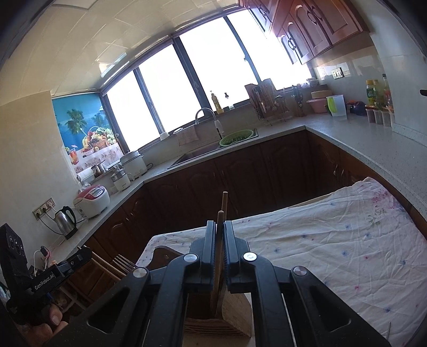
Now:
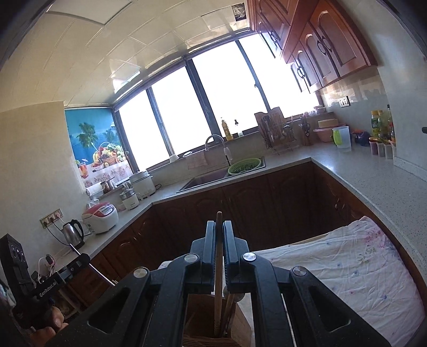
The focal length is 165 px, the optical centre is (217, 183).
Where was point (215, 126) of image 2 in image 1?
[205, 101]
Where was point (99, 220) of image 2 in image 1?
[89, 203]
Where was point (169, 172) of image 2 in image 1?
[160, 150]
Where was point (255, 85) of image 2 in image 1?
[245, 59]
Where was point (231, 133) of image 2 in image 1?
[222, 107]
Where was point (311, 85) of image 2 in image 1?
[302, 55]
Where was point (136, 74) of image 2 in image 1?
[123, 56]
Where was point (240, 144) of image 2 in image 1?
[231, 117]
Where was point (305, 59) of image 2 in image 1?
[296, 31]
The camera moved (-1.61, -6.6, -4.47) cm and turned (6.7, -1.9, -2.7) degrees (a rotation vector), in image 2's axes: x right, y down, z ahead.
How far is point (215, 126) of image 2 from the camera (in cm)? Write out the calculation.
In image 1: (205, 101)
Lens distortion: too large to triangulate
Estimated depth: about 183.4 cm
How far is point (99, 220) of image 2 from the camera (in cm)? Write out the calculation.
In image 1: (89, 203)
Lens distortion: too large to triangulate
Estimated depth: about 98.5 cm
